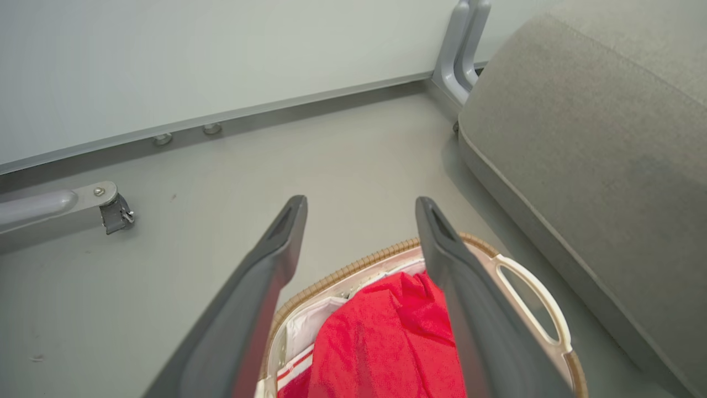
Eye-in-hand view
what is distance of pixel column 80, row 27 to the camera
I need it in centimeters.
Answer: Approx. 34.7 cm.
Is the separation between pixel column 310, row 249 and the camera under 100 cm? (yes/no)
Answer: Yes.
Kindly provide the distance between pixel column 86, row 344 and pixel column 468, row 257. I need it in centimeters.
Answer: Approx. 56.0 cm.
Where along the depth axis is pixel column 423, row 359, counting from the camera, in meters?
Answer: Approx. 0.299 m.
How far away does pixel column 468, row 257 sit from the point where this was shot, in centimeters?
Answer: Approx. 8.0 cm.
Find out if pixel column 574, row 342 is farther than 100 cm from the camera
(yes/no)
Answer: No.
